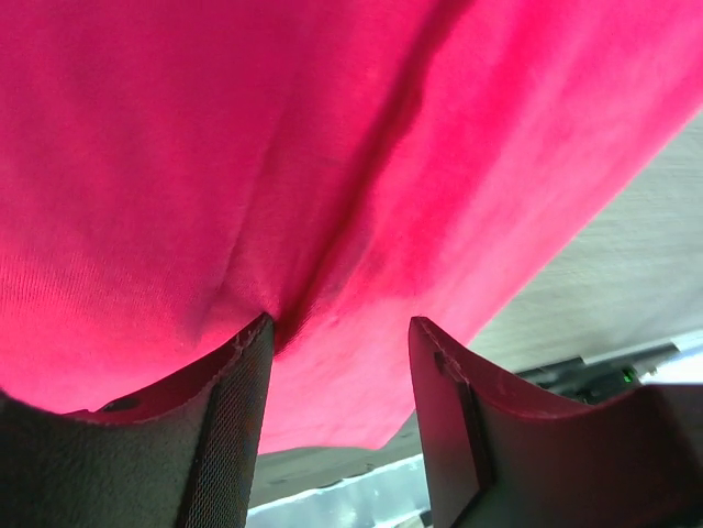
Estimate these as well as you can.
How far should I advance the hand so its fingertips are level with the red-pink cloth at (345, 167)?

The fingertips would draw even with the red-pink cloth at (345, 167) after a forward move of 1.0 centimeters.

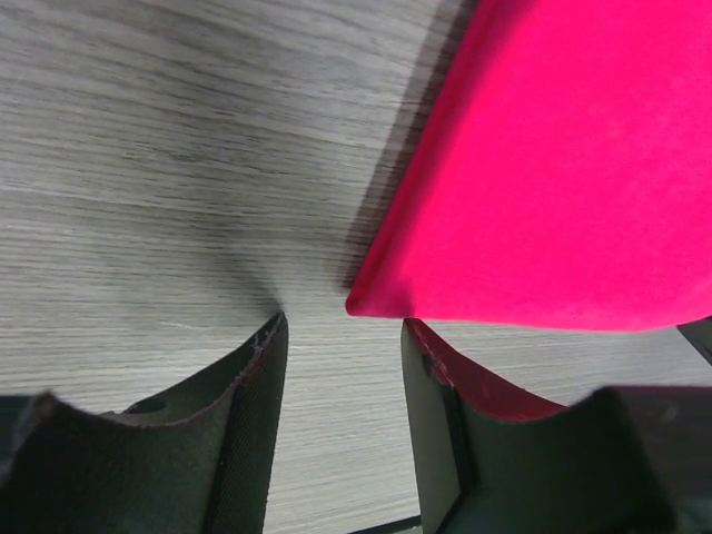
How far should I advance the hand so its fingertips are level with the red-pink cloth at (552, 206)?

The fingertips would draw even with the red-pink cloth at (552, 206) after a forward move of 2.3 centimeters.

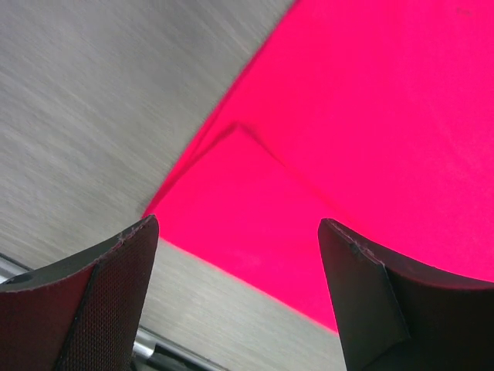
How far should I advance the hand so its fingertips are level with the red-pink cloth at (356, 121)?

The fingertips would draw even with the red-pink cloth at (356, 121) after a forward move of 12.8 centimeters.

